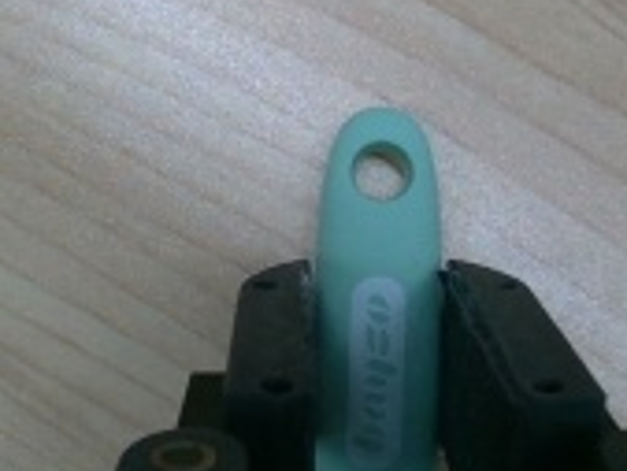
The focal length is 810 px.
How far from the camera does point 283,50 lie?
0.12m

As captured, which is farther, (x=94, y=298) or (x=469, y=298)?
(x=94, y=298)

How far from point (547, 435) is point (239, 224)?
0.184 feet

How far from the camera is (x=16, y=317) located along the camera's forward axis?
0.11 metres

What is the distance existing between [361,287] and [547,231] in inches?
1.43

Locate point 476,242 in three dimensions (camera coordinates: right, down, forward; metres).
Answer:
(0.023, 0.001, 0.112)

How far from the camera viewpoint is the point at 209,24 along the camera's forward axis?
115 mm

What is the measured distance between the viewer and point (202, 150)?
11.4cm

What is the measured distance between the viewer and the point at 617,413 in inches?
4.38

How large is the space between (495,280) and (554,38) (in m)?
0.04

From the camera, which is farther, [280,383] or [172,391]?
[172,391]

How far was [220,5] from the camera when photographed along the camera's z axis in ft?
0.38

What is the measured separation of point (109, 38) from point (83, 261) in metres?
0.03

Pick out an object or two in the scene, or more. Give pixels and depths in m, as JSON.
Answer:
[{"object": "teal handle", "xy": [380, 391], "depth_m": 0.089}]

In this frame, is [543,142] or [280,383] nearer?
[280,383]

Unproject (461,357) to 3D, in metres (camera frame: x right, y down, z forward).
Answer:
(0.016, 0.013, 0.084)

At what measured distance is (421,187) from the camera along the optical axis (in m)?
0.09

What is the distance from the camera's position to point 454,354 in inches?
3.43
